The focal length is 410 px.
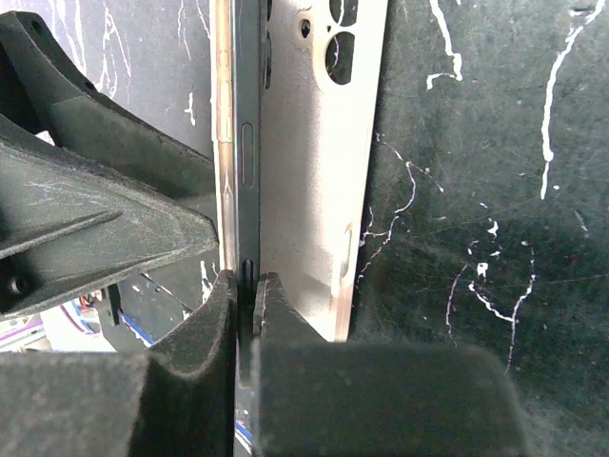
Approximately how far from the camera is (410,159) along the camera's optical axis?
0.134m

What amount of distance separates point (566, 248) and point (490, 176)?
1.05 inches

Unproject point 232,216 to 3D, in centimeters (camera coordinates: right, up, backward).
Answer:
(-2.3, 0.4, -12.8)

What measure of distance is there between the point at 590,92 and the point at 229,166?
92mm

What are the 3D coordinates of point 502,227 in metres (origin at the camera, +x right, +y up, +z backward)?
(0.056, 0.000, -0.121)

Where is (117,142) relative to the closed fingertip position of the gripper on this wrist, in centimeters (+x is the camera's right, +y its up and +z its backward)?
(-6.7, 5.9, -3.5)

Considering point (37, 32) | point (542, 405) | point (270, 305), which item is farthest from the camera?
point (37, 32)

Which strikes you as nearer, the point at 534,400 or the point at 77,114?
the point at 534,400

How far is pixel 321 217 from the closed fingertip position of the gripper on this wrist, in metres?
0.039

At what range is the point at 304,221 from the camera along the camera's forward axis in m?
0.174

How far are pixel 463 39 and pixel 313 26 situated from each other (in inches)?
2.08

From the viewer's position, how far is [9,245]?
0.131 meters

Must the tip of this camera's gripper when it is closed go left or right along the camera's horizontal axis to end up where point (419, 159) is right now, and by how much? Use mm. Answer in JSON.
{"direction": "right", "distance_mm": 55}

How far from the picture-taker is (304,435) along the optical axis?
30mm

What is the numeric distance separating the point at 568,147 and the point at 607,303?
4.1 centimetres

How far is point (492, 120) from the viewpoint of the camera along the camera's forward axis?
0.378 feet

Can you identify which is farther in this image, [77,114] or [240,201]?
[77,114]

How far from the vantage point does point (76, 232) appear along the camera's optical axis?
0.139m

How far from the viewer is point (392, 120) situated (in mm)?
135

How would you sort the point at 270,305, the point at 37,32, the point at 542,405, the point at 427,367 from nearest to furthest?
the point at 427,367
the point at 270,305
the point at 542,405
the point at 37,32

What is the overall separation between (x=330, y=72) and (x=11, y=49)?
5.43 inches

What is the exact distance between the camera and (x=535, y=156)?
111 mm

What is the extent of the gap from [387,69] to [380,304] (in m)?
0.083

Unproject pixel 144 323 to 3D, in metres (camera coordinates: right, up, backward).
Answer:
(-0.139, -0.082, -0.346)

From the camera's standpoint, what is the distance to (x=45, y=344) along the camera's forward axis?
0.694 m

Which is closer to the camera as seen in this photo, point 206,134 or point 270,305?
point 270,305

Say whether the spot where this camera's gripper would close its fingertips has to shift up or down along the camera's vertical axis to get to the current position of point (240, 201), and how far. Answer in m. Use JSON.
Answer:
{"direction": "up", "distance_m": 0.027}
